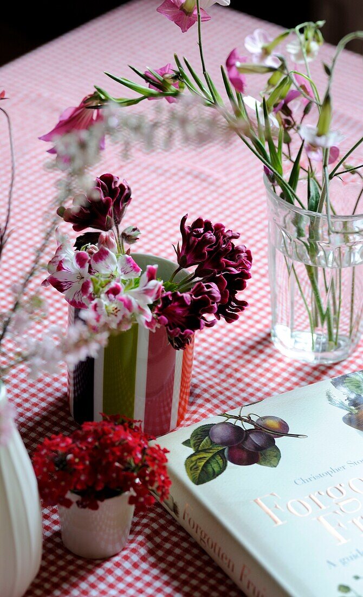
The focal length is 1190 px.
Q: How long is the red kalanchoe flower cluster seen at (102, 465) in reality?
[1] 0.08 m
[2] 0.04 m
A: [1] 0.08 m
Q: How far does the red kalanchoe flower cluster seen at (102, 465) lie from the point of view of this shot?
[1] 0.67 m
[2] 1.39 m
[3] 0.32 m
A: [1] 0.67 m
